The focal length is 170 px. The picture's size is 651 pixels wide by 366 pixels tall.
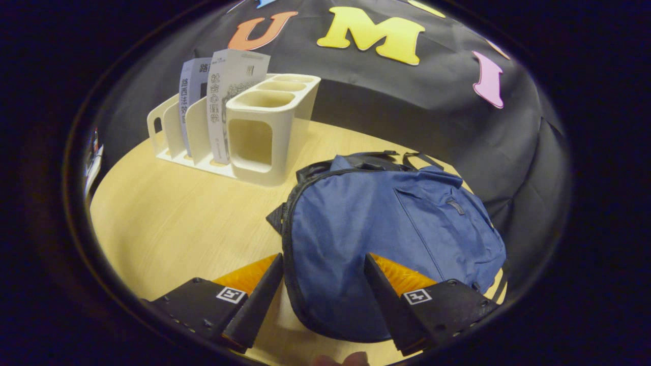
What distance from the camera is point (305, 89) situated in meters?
0.243

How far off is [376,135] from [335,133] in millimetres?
172

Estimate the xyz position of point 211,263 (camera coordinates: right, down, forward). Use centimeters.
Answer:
(-14.4, 9.6, 16.7)

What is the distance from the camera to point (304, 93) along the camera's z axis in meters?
0.229

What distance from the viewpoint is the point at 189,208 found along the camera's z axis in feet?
0.714

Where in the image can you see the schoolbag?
[386,239]

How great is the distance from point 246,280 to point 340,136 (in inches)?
21.05

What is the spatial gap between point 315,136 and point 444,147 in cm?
52.5

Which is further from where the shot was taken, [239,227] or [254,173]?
[254,173]

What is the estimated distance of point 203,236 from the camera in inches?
7.52

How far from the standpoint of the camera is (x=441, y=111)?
41.3cm

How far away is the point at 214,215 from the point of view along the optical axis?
22.1 cm

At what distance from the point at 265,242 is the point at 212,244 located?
79 millimetres

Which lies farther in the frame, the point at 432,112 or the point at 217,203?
the point at 432,112

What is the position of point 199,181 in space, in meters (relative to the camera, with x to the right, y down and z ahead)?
(-0.244, -0.039, 0.266)

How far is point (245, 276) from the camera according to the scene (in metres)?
0.099

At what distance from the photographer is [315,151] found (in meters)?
0.416

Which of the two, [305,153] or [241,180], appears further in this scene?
[305,153]
